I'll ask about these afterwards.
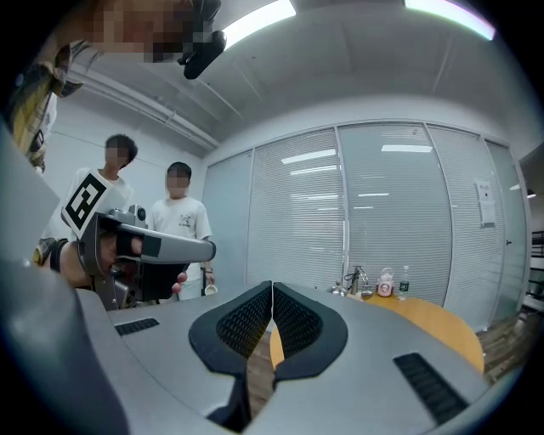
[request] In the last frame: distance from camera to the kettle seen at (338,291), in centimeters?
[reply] Estimated at 47 cm.
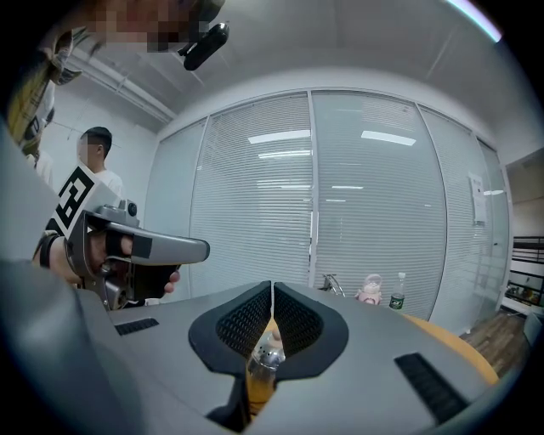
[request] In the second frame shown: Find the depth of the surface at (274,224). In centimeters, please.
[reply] 86 cm.
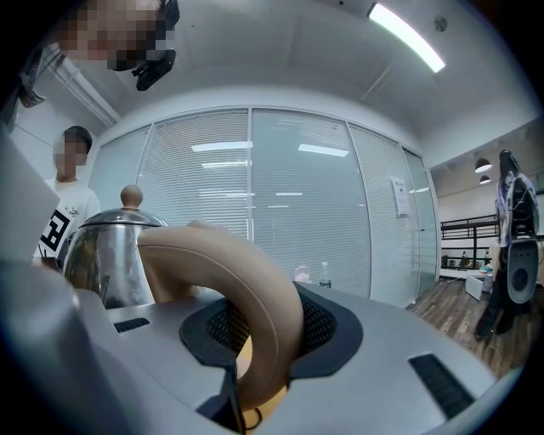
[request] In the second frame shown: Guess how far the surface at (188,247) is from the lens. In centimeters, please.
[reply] That's 11 cm.
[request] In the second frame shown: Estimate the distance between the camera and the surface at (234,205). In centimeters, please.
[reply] The surface at (234,205) sits about 94 cm away.
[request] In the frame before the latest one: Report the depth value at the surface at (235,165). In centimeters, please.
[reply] It's 97 cm away.
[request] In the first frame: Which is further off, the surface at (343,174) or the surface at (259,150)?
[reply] The surface at (259,150), it's more distant.
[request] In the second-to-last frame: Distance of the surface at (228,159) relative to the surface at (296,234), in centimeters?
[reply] I get 81 cm.
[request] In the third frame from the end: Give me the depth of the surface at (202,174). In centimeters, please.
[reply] It's about 216 cm away.
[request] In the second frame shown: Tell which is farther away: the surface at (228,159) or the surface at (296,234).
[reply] the surface at (228,159)
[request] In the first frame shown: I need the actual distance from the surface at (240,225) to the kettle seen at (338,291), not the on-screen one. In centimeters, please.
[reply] About 131 cm.
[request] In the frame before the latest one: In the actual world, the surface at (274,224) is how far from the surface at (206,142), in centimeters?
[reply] Straight line: 106 cm.
